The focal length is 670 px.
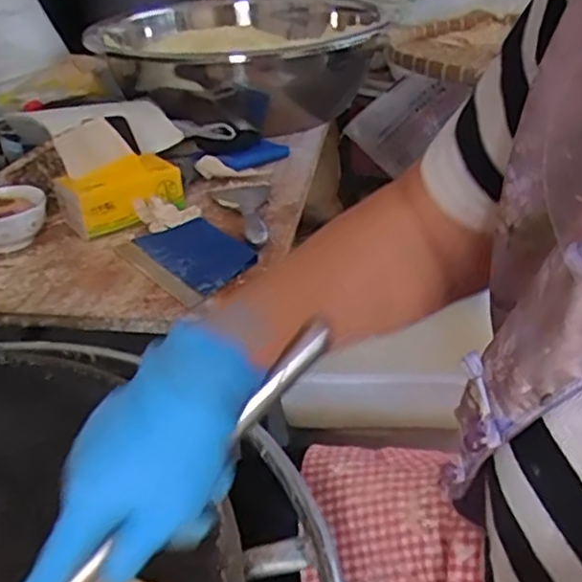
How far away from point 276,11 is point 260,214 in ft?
2.248

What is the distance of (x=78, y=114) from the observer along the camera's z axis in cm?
121.3

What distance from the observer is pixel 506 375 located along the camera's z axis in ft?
0.912

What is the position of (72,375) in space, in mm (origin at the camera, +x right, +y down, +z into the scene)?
(-212, 82, 645)

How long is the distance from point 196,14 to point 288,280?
3.843 feet

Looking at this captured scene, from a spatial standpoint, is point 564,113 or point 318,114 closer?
point 564,113

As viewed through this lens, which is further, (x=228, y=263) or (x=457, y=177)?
(x=228, y=263)

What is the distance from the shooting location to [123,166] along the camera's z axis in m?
0.927

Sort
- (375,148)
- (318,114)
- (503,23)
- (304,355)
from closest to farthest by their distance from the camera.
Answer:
(304,355) → (318,114) → (503,23) → (375,148)

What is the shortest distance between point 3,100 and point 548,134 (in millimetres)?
1252

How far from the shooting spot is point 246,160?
1104mm

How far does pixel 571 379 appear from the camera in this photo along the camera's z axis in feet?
0.833

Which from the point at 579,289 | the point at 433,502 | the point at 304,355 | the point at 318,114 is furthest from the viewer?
the point at 318,114

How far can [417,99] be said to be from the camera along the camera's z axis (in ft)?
5.860

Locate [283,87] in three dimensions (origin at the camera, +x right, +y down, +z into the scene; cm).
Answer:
(-1.3, -36.5, 118.6)

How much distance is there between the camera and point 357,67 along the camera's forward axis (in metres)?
1.227

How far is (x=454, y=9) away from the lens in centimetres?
165.8

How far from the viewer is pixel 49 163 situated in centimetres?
103.6

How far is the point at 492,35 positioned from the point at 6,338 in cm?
136.2

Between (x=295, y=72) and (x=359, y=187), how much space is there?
34.25 inches

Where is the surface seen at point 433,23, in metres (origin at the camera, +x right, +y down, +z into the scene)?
(0.354, -0.667, 1.647)

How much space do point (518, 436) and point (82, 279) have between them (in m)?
0.669
